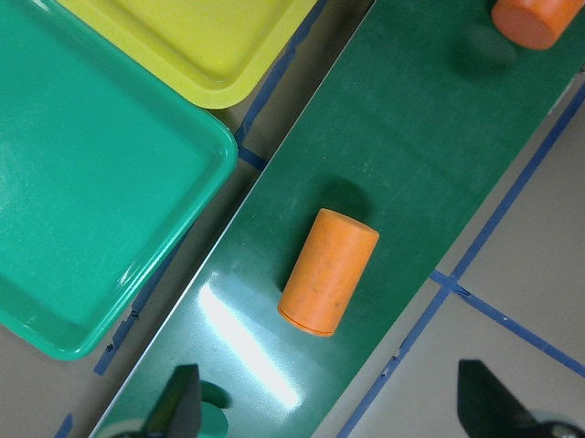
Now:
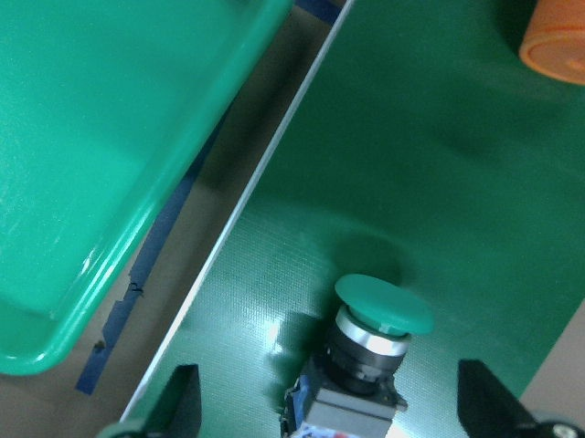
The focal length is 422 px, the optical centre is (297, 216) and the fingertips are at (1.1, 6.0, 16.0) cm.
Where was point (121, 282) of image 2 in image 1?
[127, 310]
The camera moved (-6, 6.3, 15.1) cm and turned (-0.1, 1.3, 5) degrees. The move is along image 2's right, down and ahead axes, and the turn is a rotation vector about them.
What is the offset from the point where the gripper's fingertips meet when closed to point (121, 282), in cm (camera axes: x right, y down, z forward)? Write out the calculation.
Match in image 1: (127, 310)
Lens distortion: small
Corrected for the turn = (127, 310) rotated by (0.1, -1.3, -5) degrees = (125, 325)
Shift in y = 325 − 282 = 43 px
Pixels from centre = 325 − 216 = 109 px
Depth = (focal length × move down − pixels from centre × move ahead) ÷ shift = (422 × 6.3 − 109 × 15.1) ÷ 43 = (2658.6 − 1645.9) ÷ 43 = 1012.7 ÷ 43 = 23.6 cm
Right of the camera = (x − centre x) × depth ÷ focal length = (121 − 297) × 23.6 ÷ 422 = -9.8 cm
Down from the camera = (y − centre y) × depth ÷ focal length = (282 − 216) × 23.6 ÷ 422 = 3.7 cm
From the fingertips = (right, down, depth) − fingertips = (-9.8, 3.7, 23.6) − (1.1, 6.0, 16.0) = (-10.9, -2.3, 7.6) cm
If I closed now, would that point be between the fingertips? no
